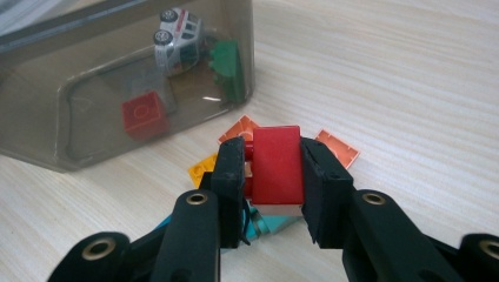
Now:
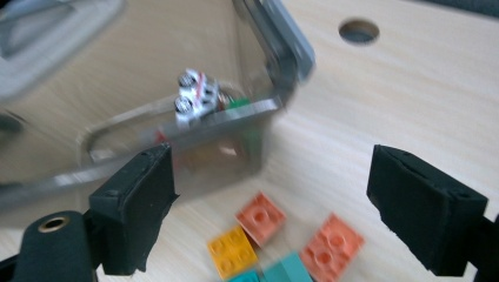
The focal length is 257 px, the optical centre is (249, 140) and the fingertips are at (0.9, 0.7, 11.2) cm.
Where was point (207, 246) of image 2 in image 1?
[188, 173]
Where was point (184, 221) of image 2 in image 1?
[165, 156]
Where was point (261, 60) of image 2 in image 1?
out of view
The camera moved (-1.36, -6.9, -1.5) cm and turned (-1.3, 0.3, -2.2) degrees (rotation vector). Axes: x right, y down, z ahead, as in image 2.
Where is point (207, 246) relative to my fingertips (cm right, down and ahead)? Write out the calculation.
Match in image 1: (188, 173)
Lens distortion: small
Corrected for the turn = (188, 173) rotated by (1.3, -0.3, 2.2) degrees = (186, 165)
Parallax in y = 165 − 246 = -81 px
Pixels from centre = 165 − 140 = 25 px
Depth = (focal length × move down − pixels from centre × move ahead) / parallax = (257 × (-6.9) − 25 × (-1.5)) / (-81) = (-1773.3 − (-37.5)) / (-81) = -1735.8 / (-81) = 21.4 cm
Right of the camera = (x − centre x) × depth / focal length = (207 − 249) × 21.4 / 257 = -3.5 cm
Down from the camera = (y − centre y) × depth / focal length = (246 − 140) × 21.4 / 257 = 8.8 cm
From the fingertips = (right, down, depth) − fingertips = (-3.5, 8.8, 21.4) − (0.9, 0.7, 11.2) = (-4.4, 8.1, 10.2) cm
Would the fingertips close on that exact spot? no
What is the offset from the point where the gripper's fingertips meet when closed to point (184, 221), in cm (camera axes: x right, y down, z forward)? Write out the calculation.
Match in image 1: (165, 156)
Lens distortion: small
Corrected for the turn = (165, 156) rotated by (1.3, -0.3, 2.2) degrees = (163, 147)
Parallax in y = 147 − 221 = -74 px
Pixels from centre = 147 − 140 = 7 px
Depth = (focal length × move down − pixels from centre × move ahead) / parallax = (257 × (-6.9) − 7 × (-1.5)) / (-74) = (-1773.3 − (-10.5)) / (-74) = -1762.8 / (-74) = 23.8 cm
Right of the camera = (x − centre x) × depth / focal length = (184 − 249) × 23.8 / 257 = -6.0 cm
Down from the camera = (y − centre y) × depth / focal length = (221 − 140) × 23.8 / 257 = 7.5 cm
From the fingertips = (right, down, depth) − fingertips = (-6.0, 7.5, 23.8) − (0.9, 0.7, 11.2) = (-6.9, 6.8, 12.6) cm
Would the fingertips close on that exact spot? no
